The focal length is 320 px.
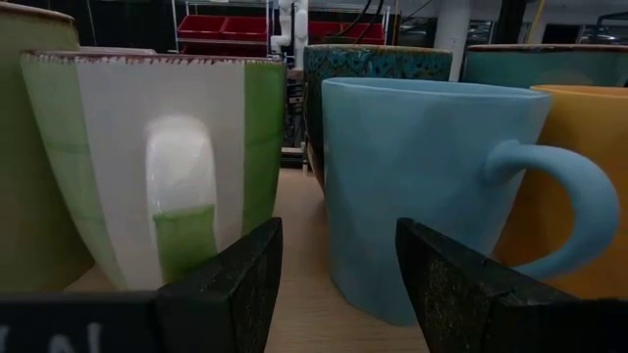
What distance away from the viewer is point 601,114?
0.117 meters

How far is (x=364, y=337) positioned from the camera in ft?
0.426

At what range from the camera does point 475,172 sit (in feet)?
0.330

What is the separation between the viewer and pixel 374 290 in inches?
5.33

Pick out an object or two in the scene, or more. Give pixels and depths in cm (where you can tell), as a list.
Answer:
- yellow-orange glazed mug [589,147]: 12.2 cm
- green-and-white striped mug [147,156]

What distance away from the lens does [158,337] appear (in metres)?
0.035

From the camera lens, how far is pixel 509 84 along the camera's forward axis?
19.6 centimetres

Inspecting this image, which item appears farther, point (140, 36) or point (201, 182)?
point (140, 36)

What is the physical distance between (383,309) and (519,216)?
87mm

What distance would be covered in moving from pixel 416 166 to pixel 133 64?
0.086 m

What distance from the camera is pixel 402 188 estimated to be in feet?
0.357

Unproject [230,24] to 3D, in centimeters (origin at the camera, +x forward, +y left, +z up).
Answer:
(486.3, 133.2, 240.5)

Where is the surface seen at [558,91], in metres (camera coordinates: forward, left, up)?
(0.131, -0.101, 0.037)

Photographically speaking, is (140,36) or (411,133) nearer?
(411,133)

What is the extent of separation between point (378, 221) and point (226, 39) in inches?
211.92

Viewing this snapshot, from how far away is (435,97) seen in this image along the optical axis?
0.306 feet

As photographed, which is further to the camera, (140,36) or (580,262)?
(140,36)

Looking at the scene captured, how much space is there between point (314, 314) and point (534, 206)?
0.116 metres
